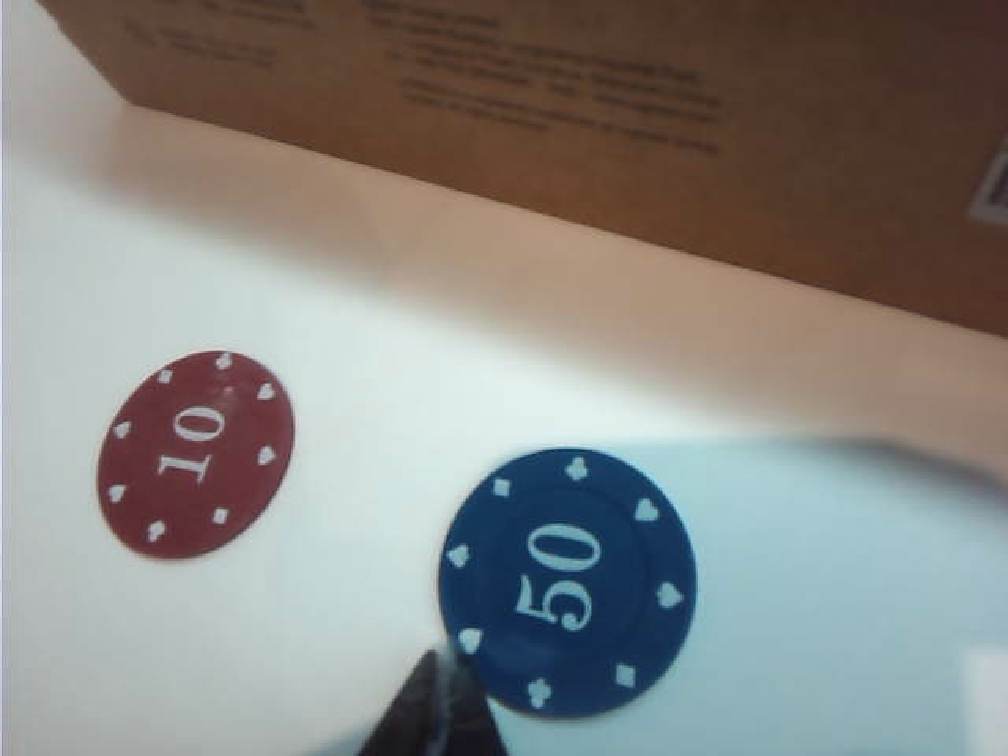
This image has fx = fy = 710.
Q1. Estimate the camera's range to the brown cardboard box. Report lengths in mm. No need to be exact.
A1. 87mm

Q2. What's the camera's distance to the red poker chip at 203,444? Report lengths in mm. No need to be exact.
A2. 131mm

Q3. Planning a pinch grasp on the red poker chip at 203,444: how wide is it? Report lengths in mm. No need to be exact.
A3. 39mm

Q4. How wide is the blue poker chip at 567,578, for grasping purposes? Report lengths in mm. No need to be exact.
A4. 39mm

